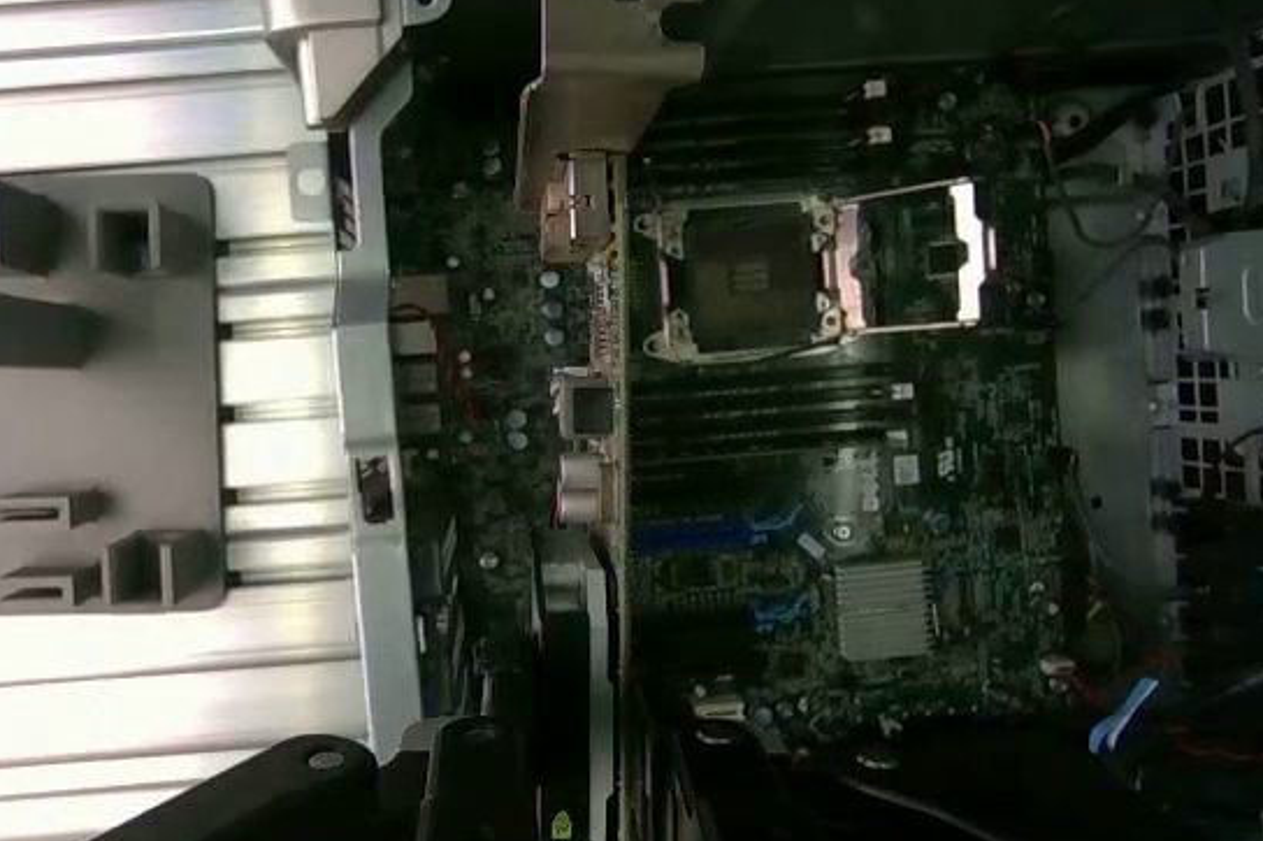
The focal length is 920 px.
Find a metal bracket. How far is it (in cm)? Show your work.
Pixel: (333, 26)
Edges: (265, 30), (399, 21)
Span in the image = √((399 − 265)² + (30 − 21)²) = 134 px
Actual span ≈ 4.1 cm
Depth = focal length × actual span ÷ span in the image = 920 × 4.1 ÷ 134 = 28.1 cm
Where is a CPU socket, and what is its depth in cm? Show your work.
Pixel: (767, 275)
Edges: (660, 285), (993, 259)
Span in the image = √((993 − 660)² + (285 − 259)²) = 334 px
Actual span ≈ 13.9 cm
Depth = focal length × actual span ÷ span in the image = 920 × 13.9 ÷ 334 = 38.3 cm
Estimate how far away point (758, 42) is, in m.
0.37
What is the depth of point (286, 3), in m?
0.27
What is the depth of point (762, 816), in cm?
8.8
